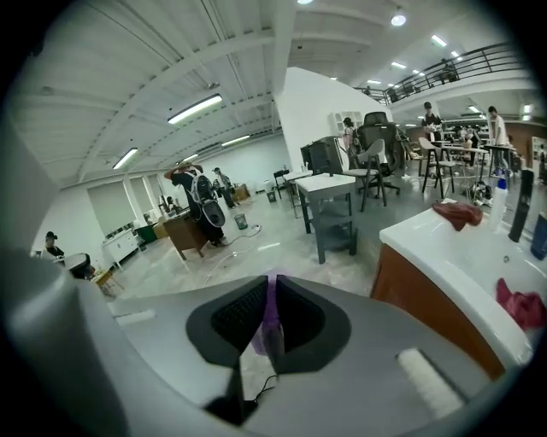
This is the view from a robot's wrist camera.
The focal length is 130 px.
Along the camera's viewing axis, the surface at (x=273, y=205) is 3.58 metres out.
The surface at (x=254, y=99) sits 2.50 metres from the camera.
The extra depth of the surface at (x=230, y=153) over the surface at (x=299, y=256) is 3.22 metres.
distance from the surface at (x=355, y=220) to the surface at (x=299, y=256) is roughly 0.71 metres
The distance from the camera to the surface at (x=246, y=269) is 1.42 metres.
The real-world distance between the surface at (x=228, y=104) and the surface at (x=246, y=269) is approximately 3.47 metres.
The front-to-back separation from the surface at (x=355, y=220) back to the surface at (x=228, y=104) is 1.41 metres.
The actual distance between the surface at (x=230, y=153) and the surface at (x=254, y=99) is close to 2.47 metres.
